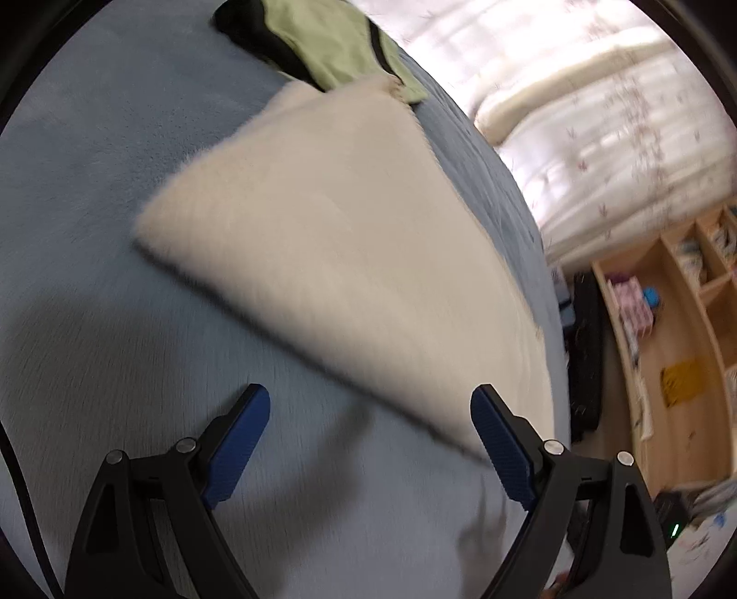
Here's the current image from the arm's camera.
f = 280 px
hey which is further back, the spot at pixel (374,456) or the spot at pixel (508,88) -> spot at pixel (508,88)
What's the range from the camera to the spot at pixel (302,318) in centimeters? -> 12
From this vantage point, how far off is the spot at pixel (148,188) in centimeters? -> 9
